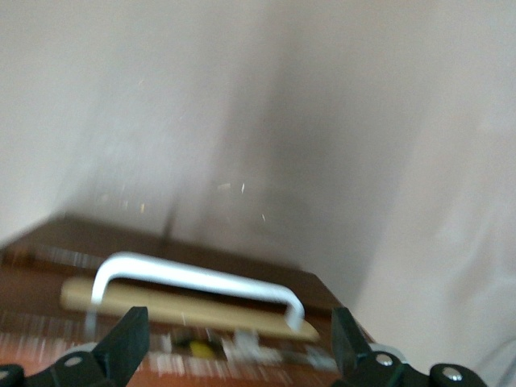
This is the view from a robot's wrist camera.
Q1. Work out how far the white handle near (122, 265) is from the camera's viewpoint. Tell me briefly.
A1. About 0.25 meters.

Q2. The white handle near (122, 265) left of the gripper?
A2. yes

